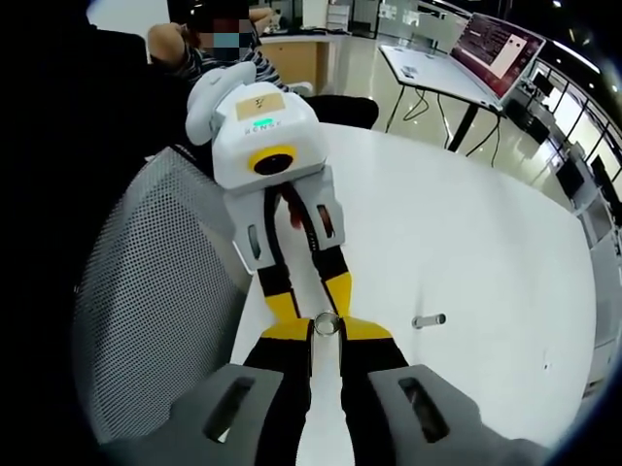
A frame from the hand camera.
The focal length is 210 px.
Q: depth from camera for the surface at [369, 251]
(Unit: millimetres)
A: Estimated at 270 mm.
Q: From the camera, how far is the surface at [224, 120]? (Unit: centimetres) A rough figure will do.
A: Depth: 9 cm.
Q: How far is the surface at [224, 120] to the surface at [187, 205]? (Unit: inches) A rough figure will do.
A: About 5 in, straight-line.
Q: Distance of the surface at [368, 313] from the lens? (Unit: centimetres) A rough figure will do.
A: 23 cm.
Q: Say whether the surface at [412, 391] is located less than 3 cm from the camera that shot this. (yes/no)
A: No
